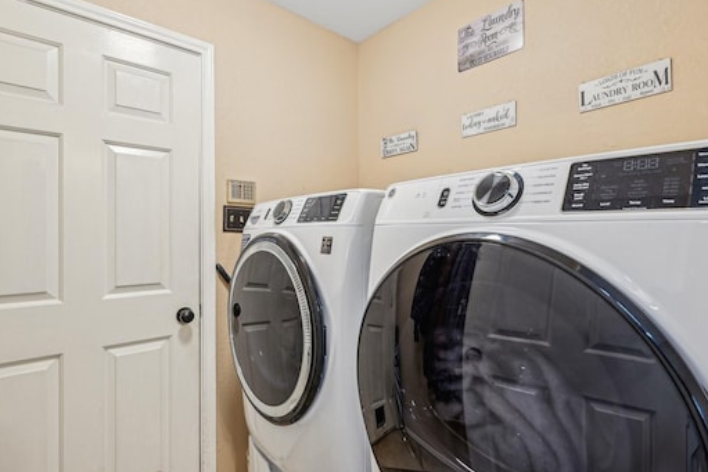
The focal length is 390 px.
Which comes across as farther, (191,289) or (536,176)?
(191,289)

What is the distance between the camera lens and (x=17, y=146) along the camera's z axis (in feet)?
3.91

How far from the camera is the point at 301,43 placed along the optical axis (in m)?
1.91

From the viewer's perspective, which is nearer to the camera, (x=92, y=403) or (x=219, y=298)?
(x=92, y=403)

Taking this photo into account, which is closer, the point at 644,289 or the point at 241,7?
the point at 644,289

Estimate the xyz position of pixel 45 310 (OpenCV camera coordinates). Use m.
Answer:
(-0.96, 0.23, 1.24)

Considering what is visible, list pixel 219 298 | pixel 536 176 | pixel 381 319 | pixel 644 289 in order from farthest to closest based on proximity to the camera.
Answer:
pixel 219 298 → pixel 381 319 → pixel 536 176 → pixel 644 289

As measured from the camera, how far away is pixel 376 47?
2.05 m

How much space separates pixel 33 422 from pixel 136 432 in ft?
1.01

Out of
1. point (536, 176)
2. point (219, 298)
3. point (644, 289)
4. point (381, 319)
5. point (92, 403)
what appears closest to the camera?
point (644, 289)

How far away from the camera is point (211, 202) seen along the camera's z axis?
5.17ft

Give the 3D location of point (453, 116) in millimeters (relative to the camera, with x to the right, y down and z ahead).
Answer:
(432, -516, 1690)

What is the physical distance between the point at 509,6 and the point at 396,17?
1.97ft

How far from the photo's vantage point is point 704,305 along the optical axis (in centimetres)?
51

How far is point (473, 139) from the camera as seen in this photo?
63.9 inches

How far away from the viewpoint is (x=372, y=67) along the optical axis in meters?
2.08

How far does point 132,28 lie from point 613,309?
1.66 meters

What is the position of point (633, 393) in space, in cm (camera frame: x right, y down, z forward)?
(39, 22, 55)

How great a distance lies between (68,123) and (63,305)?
23.0 inches

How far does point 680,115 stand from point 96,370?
1.98 metres

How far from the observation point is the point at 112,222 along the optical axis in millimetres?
1357

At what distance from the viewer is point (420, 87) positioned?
1826mm

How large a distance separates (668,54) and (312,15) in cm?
146
